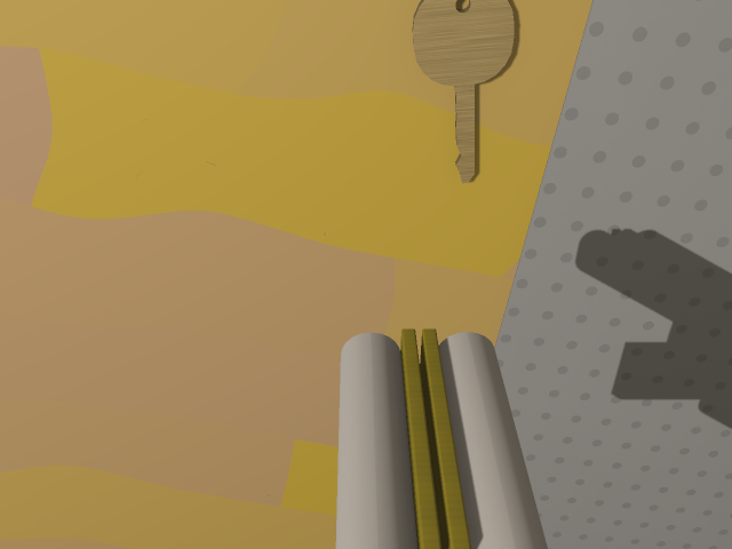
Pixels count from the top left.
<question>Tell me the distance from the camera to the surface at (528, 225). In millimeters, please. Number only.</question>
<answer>222</answer>
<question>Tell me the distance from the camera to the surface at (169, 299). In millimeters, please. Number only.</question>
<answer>241</answer>
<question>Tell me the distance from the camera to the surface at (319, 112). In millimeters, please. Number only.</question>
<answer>202</answer>
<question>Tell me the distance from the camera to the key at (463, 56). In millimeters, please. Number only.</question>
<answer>188</answer>
